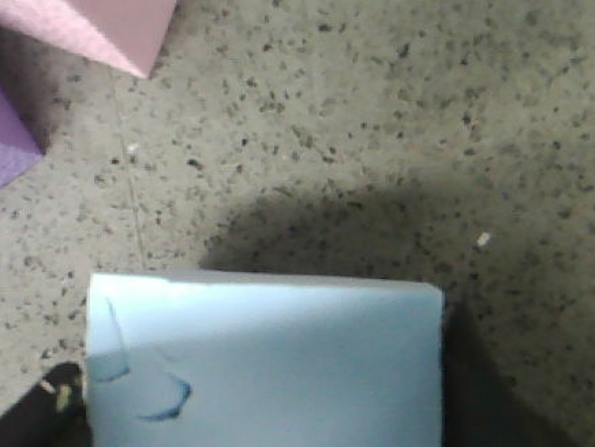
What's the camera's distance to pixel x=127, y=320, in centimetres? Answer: 11.2 centimetres
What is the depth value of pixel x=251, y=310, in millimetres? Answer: 112 millimetres
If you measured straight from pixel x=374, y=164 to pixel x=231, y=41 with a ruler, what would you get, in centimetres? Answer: 5.1 centimetres
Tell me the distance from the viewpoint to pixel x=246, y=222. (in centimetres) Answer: 17.8 centimetres
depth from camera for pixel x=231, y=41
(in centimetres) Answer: 18.2 centimetres
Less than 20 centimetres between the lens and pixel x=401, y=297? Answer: yes
